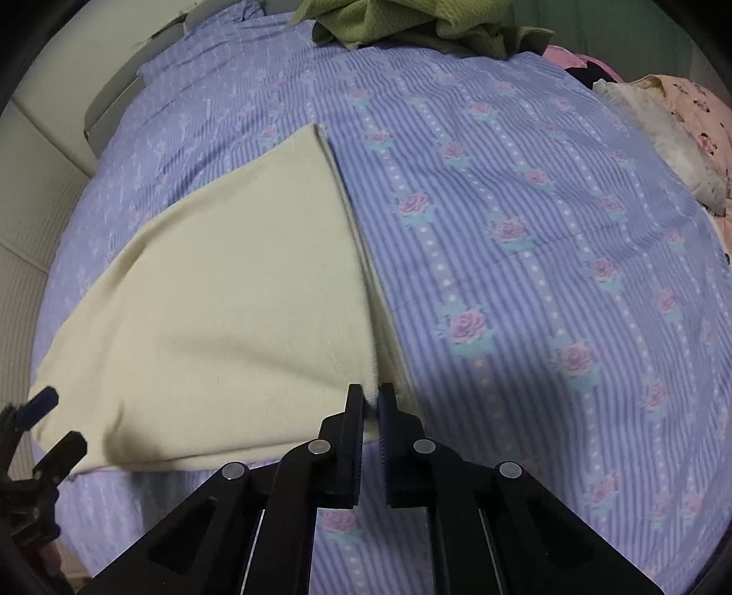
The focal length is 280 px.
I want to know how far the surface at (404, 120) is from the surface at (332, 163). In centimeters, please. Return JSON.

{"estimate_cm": 8.0}

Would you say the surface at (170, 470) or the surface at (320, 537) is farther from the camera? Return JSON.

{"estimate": "surface at (170, 470)"}

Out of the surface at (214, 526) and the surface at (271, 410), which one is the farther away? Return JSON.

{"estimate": "surface at (271, 410)"}

